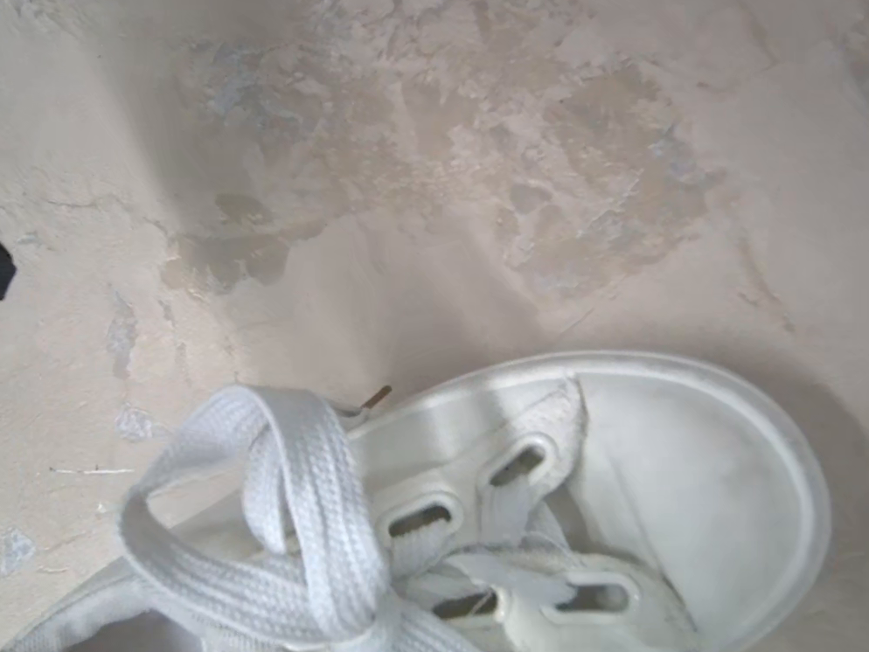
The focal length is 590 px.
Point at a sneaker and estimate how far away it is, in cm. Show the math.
Location: (543, 537)
Endpoints: (20, 635), (828, 535)
Span in the image = sqrt((828 - 20)**2 + (635 - 535)**2) = 814 px
Physical span ~ 20.4 cm
Distance from the camera = focal length * physical span / span in the image = 590 * 20.4 / 814 = 14.8 cm
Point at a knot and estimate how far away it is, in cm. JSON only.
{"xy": [368, 647], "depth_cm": 12.8}
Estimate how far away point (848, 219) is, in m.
0.20
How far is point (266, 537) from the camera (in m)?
0.13
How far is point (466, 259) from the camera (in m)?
0.23
